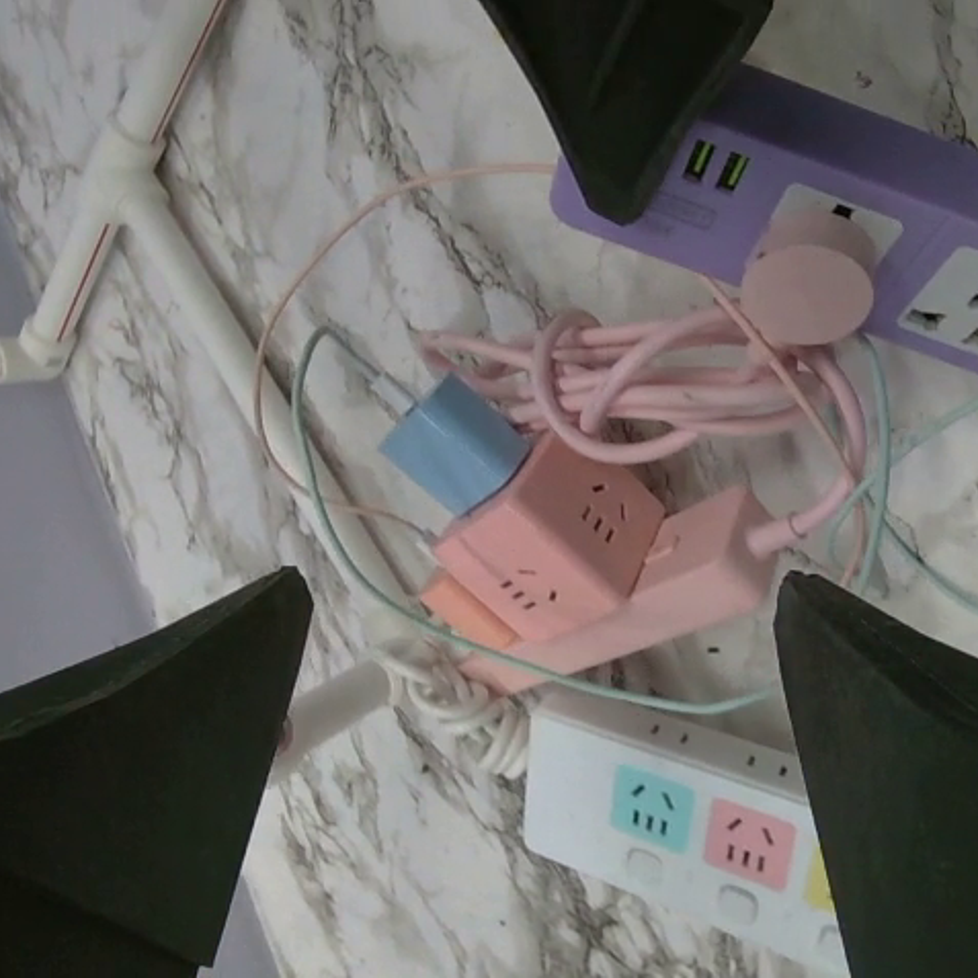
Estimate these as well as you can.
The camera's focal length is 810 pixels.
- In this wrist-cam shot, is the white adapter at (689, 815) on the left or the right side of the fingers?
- Right
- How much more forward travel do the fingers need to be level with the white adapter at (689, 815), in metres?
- 0.029 metres
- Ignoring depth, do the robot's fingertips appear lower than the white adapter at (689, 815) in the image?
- No
